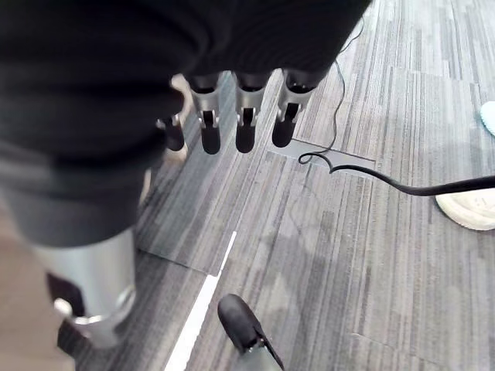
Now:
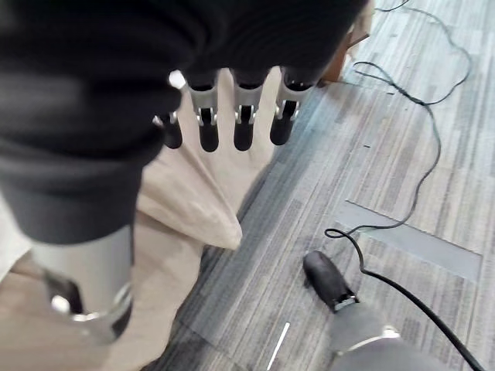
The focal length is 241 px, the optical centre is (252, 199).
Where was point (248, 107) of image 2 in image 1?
on the gripper
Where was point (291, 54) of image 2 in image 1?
on the gripper
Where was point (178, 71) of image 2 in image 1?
on the gripper
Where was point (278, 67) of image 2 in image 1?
on the gripper
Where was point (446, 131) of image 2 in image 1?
on the gripper
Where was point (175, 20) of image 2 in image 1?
on the gripper
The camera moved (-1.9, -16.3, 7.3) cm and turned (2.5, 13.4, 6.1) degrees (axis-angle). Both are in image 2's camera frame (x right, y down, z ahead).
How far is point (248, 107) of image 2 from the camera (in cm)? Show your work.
Same point in image 1: it moves with the camera, so can't triangulate
Depth by eye ≈ 15.3 cm
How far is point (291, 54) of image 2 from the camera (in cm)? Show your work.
Same point in image 1: it moves with the camera, so can't triangulate
Depth by eye ≈ 6.6 cm
